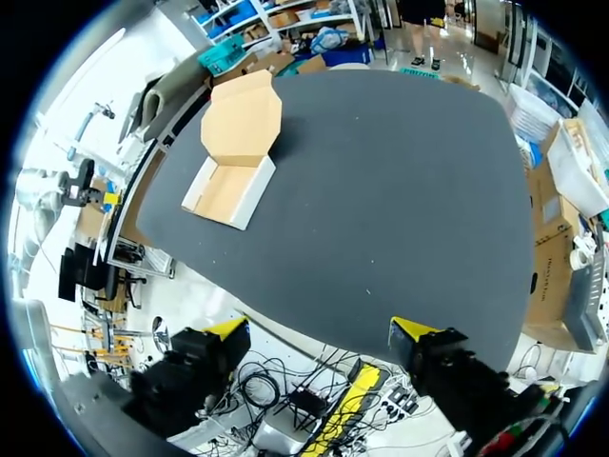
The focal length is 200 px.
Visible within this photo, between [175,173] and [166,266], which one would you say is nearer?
[175,173]

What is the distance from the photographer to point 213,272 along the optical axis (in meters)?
0.356

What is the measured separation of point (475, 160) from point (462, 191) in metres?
0.091

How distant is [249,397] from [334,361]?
22.00 inches

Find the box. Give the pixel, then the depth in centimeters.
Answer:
[228,188], 40.7 centimeters

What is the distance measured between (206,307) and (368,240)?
139.1cm

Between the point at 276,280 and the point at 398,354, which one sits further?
the point at 276,280

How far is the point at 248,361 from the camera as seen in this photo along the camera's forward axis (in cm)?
93.1

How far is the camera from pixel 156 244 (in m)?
0.460

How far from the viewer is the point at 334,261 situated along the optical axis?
11.54 inches

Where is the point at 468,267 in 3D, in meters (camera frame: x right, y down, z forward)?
(0.222, 0.035, 0.231)

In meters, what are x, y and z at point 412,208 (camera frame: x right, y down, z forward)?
(0.147, -0.055, 0.281)

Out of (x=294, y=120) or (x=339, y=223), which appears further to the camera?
(x=294, y=120)

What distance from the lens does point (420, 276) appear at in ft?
0.824

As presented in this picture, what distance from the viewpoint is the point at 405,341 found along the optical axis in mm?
84

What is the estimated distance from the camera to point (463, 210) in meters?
0.254

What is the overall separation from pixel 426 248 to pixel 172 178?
75.3cm

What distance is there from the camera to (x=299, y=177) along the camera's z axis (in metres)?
0.357
